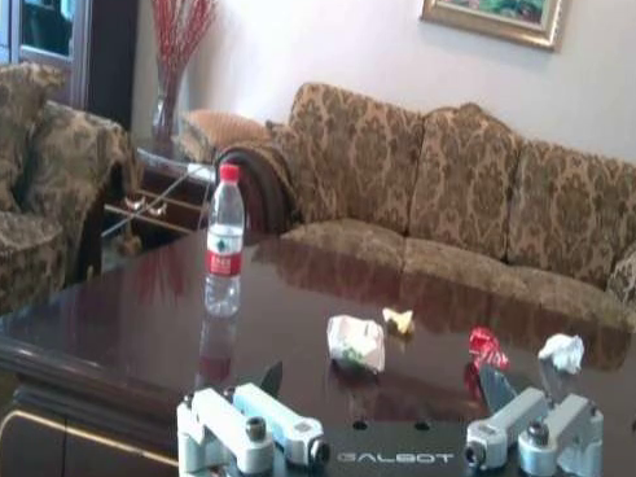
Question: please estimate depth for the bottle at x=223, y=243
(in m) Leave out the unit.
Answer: 0.750

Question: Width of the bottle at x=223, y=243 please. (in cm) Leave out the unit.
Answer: 6.3

